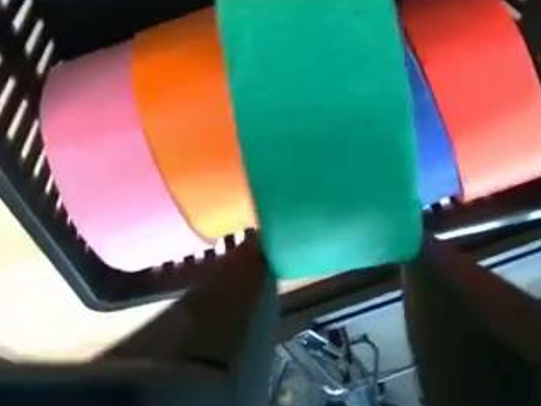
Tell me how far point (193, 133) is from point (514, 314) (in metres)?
0.075

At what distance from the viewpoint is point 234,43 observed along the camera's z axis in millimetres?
80

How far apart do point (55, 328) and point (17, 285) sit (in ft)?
0.145

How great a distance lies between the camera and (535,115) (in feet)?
0.435

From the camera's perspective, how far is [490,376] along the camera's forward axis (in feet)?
0.224

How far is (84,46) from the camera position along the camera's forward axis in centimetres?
15.9

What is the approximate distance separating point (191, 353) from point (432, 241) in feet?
0.172

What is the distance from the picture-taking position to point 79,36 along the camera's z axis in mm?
156

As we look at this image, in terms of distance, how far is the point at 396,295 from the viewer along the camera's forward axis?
29.4 cm

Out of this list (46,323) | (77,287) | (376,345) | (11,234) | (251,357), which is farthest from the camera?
(376,345)

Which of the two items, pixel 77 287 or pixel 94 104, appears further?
pixel 77 287

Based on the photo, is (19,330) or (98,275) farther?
(19,330)

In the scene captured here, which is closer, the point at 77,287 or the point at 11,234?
the point at 77,287

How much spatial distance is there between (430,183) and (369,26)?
68 millimetres

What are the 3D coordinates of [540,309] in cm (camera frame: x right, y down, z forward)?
(3.6, 1.4, 7.2)

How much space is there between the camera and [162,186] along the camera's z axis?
0.127 metres

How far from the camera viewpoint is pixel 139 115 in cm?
12.0

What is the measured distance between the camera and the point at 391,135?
0.262 ft

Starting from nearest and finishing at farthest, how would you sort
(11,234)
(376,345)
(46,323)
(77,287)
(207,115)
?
(207,115), (77,287), (11,234), (46,323), (376,345)

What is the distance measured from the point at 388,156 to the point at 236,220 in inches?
2.47

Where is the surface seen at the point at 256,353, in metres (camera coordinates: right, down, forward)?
(-0.002, 0.021, 0.079)

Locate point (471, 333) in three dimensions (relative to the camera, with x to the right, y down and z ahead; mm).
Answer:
(26, 17, 73)
